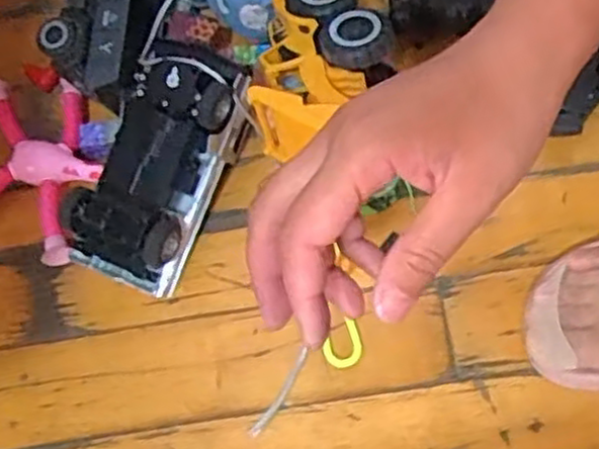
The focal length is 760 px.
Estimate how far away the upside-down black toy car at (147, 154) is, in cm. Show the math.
Opposite edges: (206, 47), (105, 275)
True size ≈ 18.6 cm
Apparent size = sqrt((206 - 105)^2 + (275 - 47)^2) = 249 px
Distance from the camera = focal length * true size / apparent size = 760 * 18.6 / 249 = 56.8 cm
